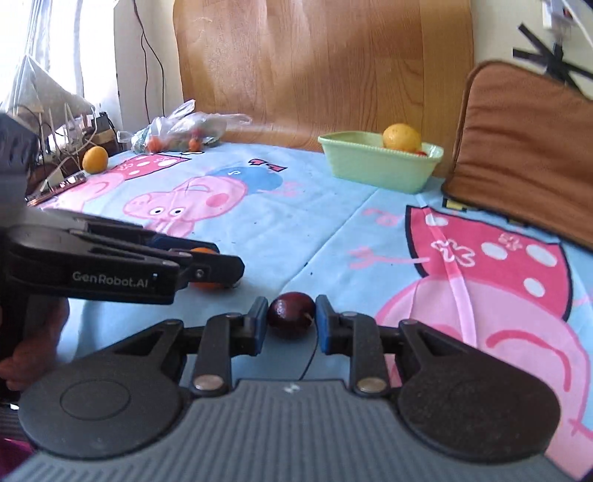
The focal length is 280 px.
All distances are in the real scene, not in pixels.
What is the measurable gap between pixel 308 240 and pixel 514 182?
374 mm

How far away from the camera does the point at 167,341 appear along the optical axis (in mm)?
73

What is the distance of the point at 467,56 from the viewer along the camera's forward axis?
0.988 feet

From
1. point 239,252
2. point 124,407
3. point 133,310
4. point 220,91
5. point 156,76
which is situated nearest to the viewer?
point 124,407

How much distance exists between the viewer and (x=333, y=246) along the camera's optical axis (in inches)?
8.77

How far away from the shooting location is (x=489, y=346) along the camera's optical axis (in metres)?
0.12

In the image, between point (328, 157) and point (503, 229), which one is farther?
point (328, 157)

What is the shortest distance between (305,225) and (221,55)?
576 mm

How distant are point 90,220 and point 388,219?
0.836ft

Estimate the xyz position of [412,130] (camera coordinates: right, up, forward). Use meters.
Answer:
(0.174, 0.156, 0.349)

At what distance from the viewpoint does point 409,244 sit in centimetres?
21.9

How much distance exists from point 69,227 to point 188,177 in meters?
0.28

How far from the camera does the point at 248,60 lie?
53.6 cm

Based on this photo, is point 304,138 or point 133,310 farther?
point 304,138

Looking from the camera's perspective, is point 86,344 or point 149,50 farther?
point 149,50

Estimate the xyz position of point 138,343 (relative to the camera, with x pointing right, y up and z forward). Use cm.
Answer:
(-4.6, -3.2, 7.1)

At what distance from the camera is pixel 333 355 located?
137 mm

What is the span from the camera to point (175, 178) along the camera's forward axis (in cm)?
39.2

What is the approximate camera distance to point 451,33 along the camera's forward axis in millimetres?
289

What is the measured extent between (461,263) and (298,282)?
0.434ft

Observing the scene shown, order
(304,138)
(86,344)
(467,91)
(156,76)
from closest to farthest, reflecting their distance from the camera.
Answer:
(86,344), (467,91), (304,138), (156,76)

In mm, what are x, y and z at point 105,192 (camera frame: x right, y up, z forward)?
(-297, 74, 368)

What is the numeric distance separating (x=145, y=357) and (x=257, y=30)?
0.64 metres
